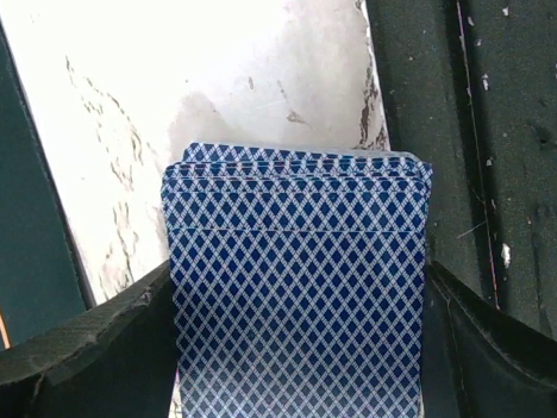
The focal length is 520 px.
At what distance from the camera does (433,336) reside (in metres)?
0.117

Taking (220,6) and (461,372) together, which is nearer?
(461,372)

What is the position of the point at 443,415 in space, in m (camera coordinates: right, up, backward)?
(0.036, -0.045, -0.110)

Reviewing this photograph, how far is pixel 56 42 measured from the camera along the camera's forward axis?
144 millimetres

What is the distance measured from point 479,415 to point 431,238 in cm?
6.4

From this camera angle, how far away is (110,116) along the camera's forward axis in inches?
5.79

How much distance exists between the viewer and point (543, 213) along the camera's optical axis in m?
0.136

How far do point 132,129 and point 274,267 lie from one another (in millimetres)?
57

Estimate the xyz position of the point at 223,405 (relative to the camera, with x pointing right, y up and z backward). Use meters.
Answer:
(-0.014, -0.051, -0.136)

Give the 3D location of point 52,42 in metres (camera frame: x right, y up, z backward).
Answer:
(-0.060, 0.045, -0.144)

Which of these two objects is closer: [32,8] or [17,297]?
[32,8]

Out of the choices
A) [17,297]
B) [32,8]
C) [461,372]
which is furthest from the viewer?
[17,297]

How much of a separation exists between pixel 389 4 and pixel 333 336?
0.085m

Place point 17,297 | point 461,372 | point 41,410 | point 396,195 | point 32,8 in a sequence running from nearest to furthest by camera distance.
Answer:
point 41,410 < point 461,372 < point 396,195 < point 32,8 < point 17,297

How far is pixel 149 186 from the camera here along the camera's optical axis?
151 millimetres

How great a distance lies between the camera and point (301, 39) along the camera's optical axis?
0.134 m

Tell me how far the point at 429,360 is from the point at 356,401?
2.3cm

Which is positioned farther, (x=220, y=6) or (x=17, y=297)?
(x=17, y=297)

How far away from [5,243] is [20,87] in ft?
0.153

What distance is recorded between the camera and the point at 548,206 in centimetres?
13.5

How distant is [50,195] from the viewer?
0.155 meters

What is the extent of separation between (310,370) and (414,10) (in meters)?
0.096

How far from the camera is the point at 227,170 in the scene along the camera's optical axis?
12.7 centimetres
